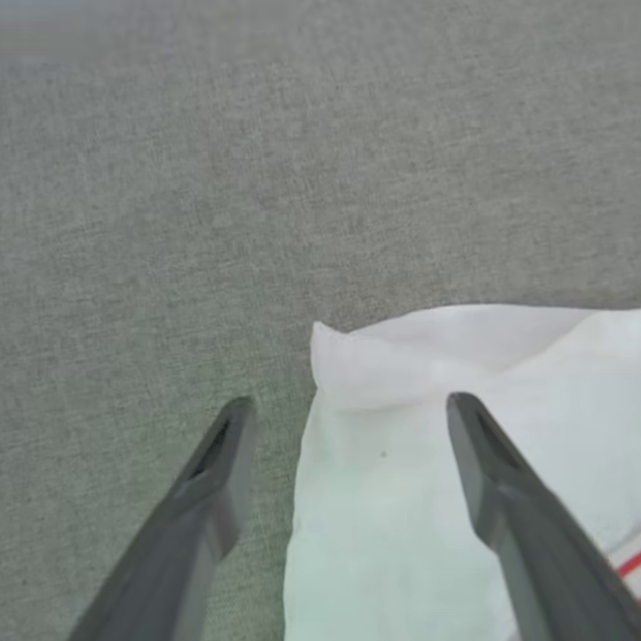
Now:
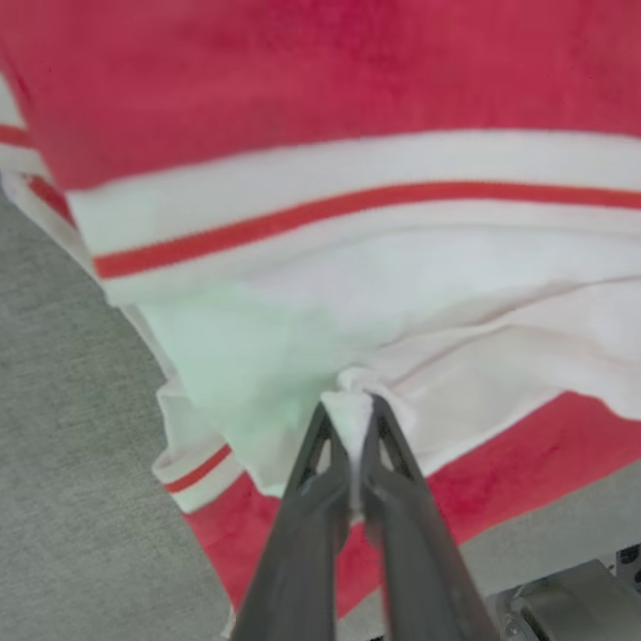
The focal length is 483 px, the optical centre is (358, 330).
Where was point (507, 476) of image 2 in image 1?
out of view
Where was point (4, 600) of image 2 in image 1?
out of view
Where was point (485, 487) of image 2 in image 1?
out of view
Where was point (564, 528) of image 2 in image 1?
out of view
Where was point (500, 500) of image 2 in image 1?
out of view
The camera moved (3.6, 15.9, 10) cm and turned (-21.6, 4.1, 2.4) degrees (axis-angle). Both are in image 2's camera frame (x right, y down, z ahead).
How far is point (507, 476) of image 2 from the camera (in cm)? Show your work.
Match in image 1: out of view, so can't triangulate
Estimated depth ~ 15.3 cm
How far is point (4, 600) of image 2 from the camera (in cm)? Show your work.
Match in image 1: out of view, so can't triangulate
Estimated depth ~ 15.5 cm
